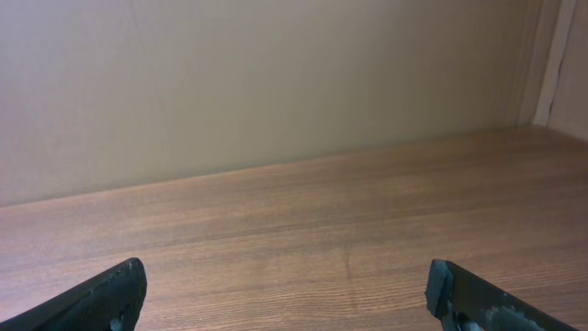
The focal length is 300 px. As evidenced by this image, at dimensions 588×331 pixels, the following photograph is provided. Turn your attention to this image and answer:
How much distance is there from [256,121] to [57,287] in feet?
1.346

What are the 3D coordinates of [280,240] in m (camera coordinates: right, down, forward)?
(-0.014, 0.103, 0.405)

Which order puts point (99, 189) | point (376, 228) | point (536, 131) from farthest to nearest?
point (99, 189), point (536, 131), point (376, 228)

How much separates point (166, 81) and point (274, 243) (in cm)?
38.0

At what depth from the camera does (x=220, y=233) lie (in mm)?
438

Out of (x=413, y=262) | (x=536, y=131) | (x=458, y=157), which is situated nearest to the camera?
(x=413, y=262)

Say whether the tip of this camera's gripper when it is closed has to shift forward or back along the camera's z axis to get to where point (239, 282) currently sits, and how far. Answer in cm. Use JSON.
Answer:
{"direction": "forward", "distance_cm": 25.1}

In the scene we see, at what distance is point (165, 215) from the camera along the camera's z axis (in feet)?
1.670

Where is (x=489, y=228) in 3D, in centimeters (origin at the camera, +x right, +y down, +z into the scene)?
(24.6, 8.0, 36.7)

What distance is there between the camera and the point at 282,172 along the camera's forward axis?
597mm

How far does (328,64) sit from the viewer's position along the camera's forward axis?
0.573m

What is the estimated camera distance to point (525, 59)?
587mm

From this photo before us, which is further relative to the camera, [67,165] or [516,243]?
[67,165]

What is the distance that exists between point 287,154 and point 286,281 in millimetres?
346

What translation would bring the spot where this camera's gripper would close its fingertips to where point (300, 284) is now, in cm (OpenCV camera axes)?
(1.1, 9.9, 23.7)

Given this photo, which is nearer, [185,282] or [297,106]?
[185,282]

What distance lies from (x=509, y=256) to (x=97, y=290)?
0.388 metres

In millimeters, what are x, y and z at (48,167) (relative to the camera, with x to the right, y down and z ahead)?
(-518, 7, 628)

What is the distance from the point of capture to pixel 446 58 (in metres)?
0.579

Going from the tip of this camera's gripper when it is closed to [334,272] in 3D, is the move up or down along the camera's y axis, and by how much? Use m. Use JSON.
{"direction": "down", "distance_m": 0.089}

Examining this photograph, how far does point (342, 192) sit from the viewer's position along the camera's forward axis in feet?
1.620

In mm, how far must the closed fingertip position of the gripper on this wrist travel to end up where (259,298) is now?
254

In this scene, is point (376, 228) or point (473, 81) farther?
point (473, 81)

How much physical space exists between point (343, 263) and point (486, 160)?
0.351 metres

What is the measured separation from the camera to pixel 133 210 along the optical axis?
1.781 ft

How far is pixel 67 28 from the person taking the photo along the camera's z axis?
1.713 ft
